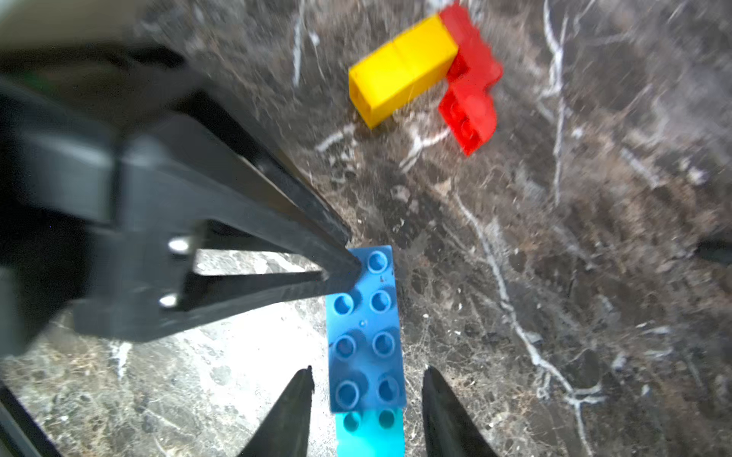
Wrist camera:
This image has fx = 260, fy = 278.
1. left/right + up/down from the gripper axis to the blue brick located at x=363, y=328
left by 0.0 inches, up by 0.3 inches
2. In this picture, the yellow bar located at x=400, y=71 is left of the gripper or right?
right
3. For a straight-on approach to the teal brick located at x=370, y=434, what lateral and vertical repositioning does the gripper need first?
right by 0.1 inches, down by 0.9 inches
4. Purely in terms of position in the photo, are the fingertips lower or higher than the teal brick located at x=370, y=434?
higher
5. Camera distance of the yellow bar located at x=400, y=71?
about 7.4 inches
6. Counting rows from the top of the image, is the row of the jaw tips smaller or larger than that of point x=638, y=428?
smaller
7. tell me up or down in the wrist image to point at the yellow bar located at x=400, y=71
up
